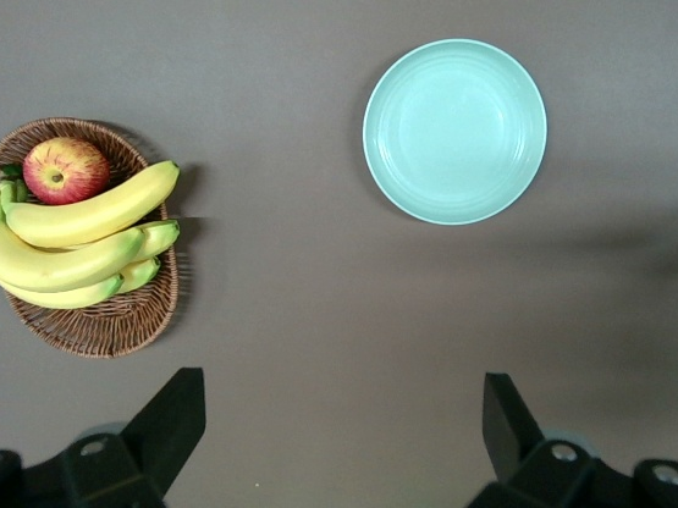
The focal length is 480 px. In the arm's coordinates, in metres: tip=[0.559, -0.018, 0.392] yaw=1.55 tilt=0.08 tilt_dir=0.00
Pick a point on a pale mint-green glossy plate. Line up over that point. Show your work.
Pale mint-green glossy plate: at (453, 122)
Going straight down, the gripper lands at: (365, 216)
Gap right in the image ≈ 0.101 m
Gap up in the image ≈ 0.105 m
Image right, in the arm's axes = (cos(yaw), sin(yaw)) = (cos(1.55), sin(1.55)) = (0.021, 1.000)
Image up, in the arm's axes = (-sin(yaw), cos(yaw)) = (-1.000, 0.021)
Move = gap right * image right + gap up * image up = 0.101 * (0.021, 1.000) + 0.105 * (-1.000, 0.021) = (-0.103, 0.103) m
Target = tip + move = (0.559, -0.018) + (-0.103, 0.103) = (0.456, 0.085) m
Distance to move = sqrt((-0.103)^2 + 0.103^2) = 0.146 m
Already lined up (within 0.02 m)? 0.146 >= 0.02, so no
